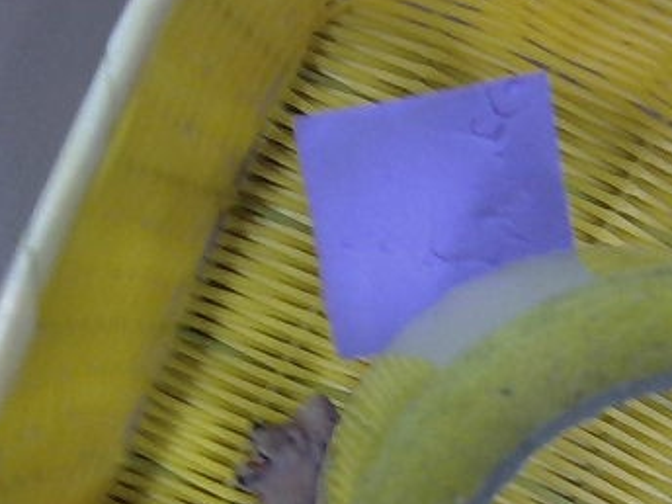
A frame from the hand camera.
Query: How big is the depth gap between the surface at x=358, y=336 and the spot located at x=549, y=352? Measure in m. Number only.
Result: 0.088
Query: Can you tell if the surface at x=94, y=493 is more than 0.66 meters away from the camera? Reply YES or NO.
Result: NO
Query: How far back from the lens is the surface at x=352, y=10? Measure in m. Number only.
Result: 0.267
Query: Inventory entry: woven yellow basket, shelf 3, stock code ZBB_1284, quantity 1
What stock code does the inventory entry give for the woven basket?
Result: ZBB_1284
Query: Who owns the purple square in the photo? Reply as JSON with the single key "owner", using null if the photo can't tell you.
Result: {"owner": null}
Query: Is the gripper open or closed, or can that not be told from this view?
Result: Can't tell from this view
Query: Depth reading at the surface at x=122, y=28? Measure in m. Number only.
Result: 0.213
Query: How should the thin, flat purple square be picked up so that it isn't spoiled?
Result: Gently by an edge, without creasing
